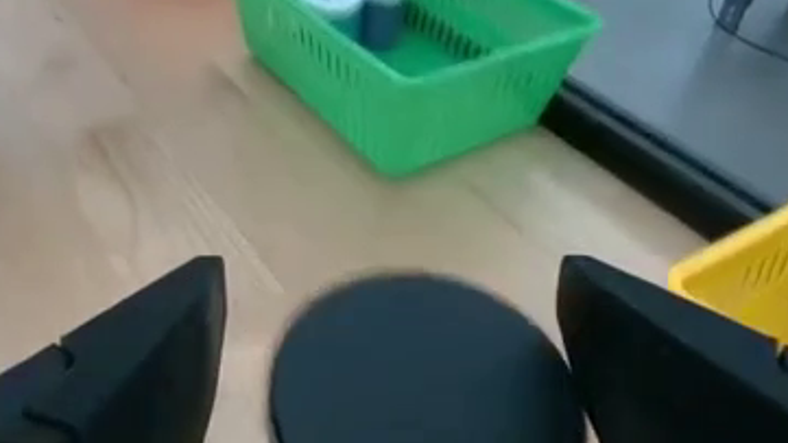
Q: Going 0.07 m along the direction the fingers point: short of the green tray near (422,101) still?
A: yes
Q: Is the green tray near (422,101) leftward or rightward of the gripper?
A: right
